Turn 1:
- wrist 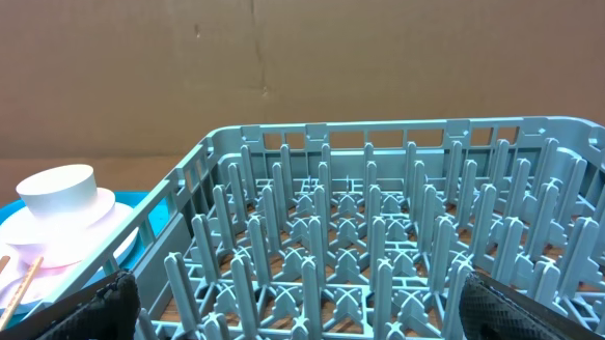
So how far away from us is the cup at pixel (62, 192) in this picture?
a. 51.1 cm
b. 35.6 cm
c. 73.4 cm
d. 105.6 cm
b.
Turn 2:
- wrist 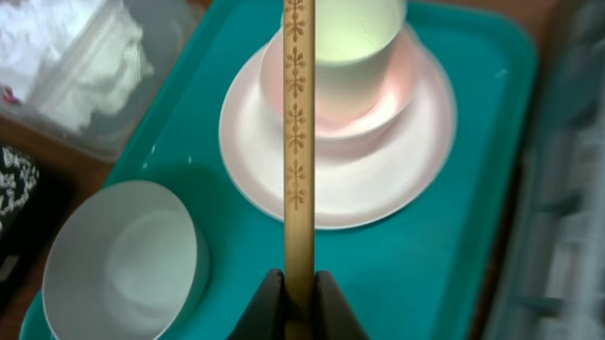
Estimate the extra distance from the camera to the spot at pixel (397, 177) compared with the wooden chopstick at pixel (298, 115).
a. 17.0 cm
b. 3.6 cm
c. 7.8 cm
a.
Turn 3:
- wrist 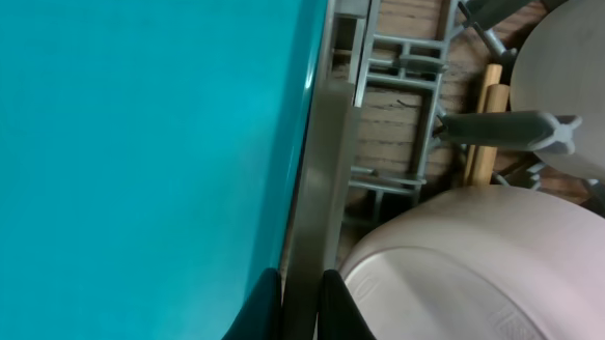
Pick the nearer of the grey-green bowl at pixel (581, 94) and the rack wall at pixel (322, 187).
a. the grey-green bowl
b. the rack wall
b.
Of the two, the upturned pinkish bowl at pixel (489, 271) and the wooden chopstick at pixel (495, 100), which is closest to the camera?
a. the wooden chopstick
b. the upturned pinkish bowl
b.
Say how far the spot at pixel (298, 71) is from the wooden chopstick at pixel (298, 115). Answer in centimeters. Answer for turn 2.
1.1 cm
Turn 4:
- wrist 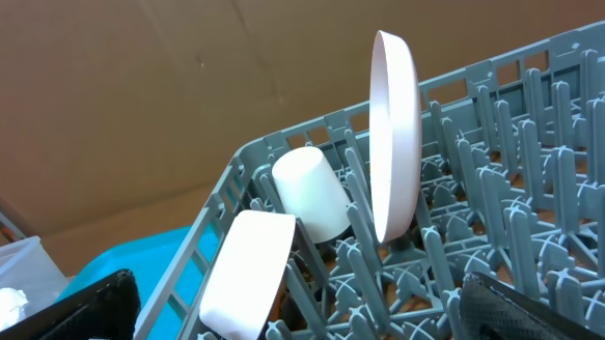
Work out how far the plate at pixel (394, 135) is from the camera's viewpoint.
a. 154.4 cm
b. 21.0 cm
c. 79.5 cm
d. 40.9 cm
b.
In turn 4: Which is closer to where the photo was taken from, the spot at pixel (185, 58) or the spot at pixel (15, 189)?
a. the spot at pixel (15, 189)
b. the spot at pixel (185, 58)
b.
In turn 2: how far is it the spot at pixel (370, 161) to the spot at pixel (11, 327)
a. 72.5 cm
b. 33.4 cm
b.
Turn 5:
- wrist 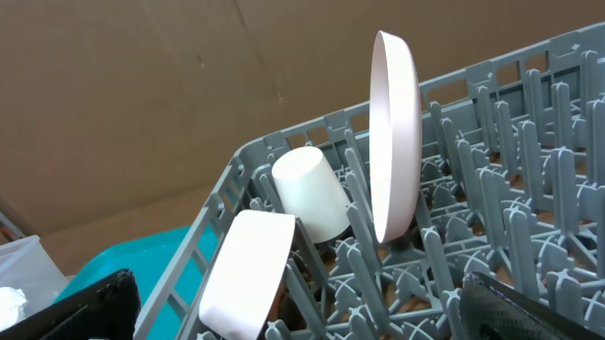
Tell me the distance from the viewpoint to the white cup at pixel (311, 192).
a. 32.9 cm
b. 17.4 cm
a.
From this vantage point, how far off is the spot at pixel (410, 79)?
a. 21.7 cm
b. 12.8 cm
a.
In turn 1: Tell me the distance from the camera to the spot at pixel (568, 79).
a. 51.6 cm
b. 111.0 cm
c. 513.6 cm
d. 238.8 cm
a.
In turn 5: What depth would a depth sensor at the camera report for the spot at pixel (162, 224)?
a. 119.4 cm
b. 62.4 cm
b.
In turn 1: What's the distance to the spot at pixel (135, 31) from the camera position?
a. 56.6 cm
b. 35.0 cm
a.
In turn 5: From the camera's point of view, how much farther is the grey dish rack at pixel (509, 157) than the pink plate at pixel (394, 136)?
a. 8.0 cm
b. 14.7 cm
b.
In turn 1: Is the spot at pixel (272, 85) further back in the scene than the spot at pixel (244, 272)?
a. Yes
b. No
a.
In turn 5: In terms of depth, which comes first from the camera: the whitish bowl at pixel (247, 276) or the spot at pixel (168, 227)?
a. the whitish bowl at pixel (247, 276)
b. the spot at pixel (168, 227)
a.
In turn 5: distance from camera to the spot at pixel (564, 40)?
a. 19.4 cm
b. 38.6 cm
b.
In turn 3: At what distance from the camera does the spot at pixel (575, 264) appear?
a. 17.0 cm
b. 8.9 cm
b.
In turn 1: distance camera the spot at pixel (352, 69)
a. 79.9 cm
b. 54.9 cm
b.
